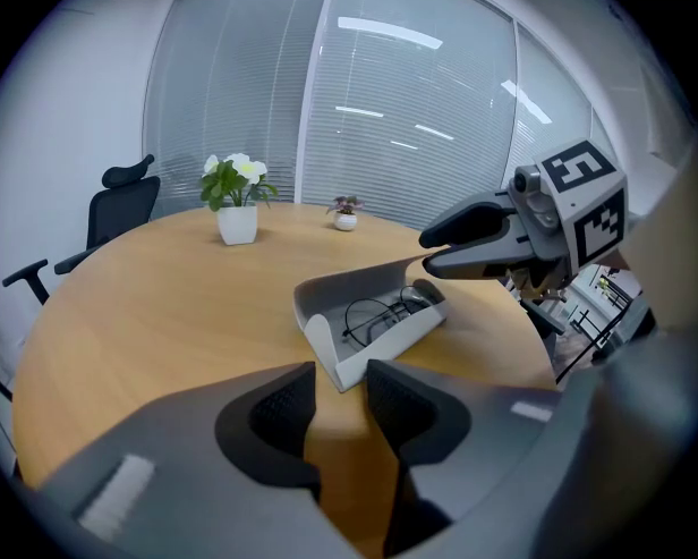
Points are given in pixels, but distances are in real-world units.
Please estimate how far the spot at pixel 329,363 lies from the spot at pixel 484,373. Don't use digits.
six inches
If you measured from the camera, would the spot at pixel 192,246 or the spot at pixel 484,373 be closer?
the spot at pixel 484,373
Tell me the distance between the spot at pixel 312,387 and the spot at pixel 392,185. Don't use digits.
thirty-five inches
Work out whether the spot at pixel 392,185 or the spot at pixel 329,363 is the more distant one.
the spot at pixel 392,185
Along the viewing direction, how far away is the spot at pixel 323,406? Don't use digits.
four inches
